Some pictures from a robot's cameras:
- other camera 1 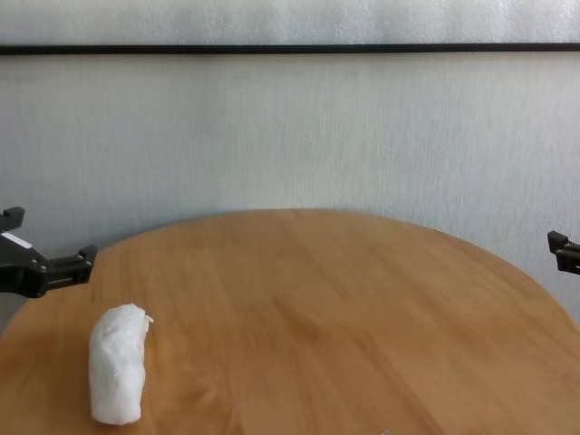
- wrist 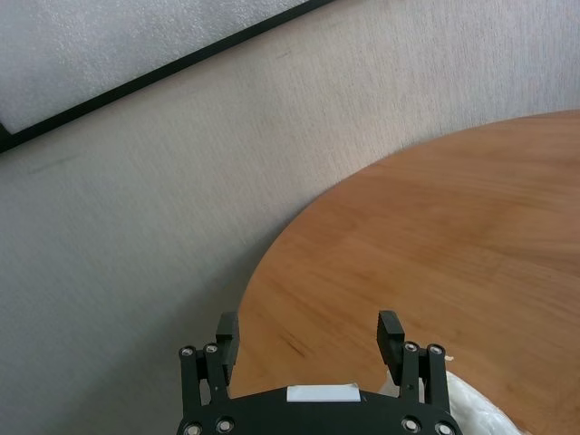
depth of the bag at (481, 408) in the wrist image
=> Roughly 188 mm.
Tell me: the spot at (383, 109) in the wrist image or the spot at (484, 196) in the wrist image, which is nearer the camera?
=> The spot at (484, 196) in the wrist image.
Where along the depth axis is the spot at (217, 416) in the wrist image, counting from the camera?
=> Roughly 103 mm.
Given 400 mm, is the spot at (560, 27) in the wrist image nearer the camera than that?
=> Nope.
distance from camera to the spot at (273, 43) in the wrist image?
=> Roughly 454 mm.
